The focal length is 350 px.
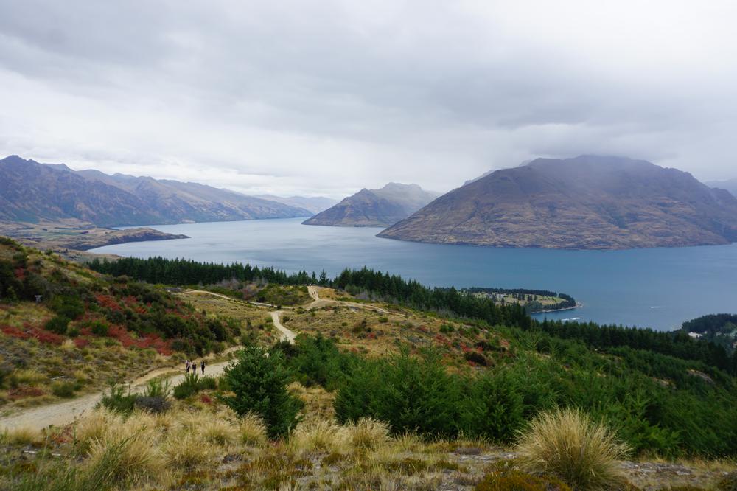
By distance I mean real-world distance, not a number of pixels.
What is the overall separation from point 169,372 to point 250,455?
64.2ft

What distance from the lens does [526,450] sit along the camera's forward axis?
7859mm

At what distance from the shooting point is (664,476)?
784 cm

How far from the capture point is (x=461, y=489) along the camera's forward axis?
22.3 feet

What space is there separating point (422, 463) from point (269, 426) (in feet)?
19.5

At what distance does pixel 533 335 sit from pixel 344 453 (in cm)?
1265

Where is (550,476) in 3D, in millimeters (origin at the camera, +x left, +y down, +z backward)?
(-3620, 4604, -6969)

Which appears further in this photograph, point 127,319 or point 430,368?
point 127,319

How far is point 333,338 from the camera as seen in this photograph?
46094 millimetres

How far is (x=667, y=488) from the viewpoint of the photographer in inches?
273

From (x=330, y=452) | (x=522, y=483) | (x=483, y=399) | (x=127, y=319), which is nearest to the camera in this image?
(x=522, y=483)

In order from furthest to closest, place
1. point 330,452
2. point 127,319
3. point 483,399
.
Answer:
point 127,319 → point 483,399 → point 330,452

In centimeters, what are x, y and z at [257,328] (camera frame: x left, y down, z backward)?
(1537, 1149, -4847)

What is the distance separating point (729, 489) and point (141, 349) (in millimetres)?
31516

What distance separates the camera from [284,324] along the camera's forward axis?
57.5 metres

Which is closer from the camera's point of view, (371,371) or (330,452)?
(330,452)

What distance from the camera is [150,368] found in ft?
81.1

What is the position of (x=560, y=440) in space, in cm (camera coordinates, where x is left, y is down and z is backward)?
(-407, 413, -742)

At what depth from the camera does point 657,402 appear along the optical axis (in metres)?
14.3

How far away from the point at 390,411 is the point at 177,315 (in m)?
30.1

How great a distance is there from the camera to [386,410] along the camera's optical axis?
11.7 meters

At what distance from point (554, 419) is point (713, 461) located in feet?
21.4

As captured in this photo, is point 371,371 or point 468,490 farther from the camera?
point 371,371
